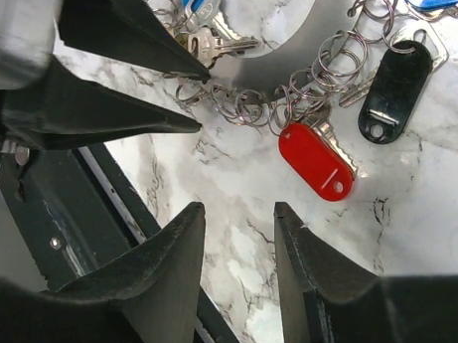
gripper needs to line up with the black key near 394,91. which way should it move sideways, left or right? Right
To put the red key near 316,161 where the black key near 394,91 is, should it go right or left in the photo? Right
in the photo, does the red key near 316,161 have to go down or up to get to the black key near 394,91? Up
